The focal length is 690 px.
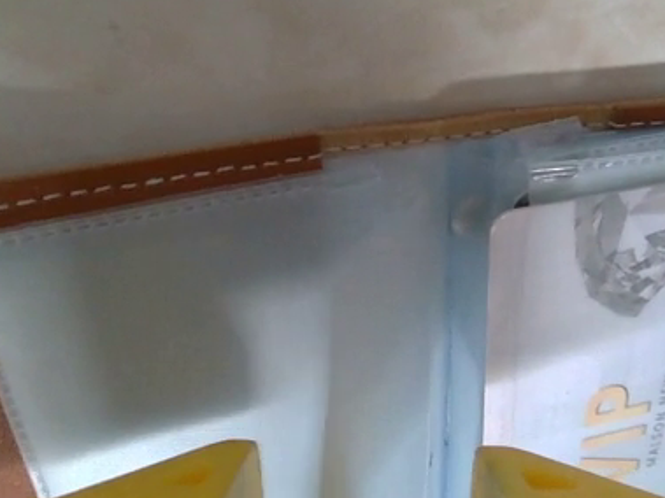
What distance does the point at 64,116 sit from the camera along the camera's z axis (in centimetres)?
9.1

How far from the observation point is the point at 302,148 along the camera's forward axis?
0.306 ft

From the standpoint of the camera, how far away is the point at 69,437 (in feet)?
0.34

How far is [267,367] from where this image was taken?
103 millimetres

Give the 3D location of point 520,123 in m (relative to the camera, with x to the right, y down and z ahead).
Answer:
(0.027, -0.018, 0.097)

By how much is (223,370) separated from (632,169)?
6.4 cm

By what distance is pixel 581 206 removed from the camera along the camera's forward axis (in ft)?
0.30

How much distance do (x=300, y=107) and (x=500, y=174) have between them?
29 mm

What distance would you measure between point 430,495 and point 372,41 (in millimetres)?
77

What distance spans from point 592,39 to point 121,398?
0.08 m

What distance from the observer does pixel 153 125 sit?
9.3 centimetres

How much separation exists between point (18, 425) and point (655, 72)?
0.343 feet

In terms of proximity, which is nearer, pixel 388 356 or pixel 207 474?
pixel 207 474

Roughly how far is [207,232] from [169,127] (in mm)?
15

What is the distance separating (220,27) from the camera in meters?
0.09

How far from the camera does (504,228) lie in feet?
0.30

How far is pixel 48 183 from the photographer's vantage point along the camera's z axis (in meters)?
0.09

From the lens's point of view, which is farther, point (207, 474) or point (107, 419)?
point (107, 419)

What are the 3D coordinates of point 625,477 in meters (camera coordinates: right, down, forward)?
(0.054, 0.042, 0.125)

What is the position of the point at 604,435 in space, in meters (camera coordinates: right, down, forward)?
(0.047, 0.032, 0.117)
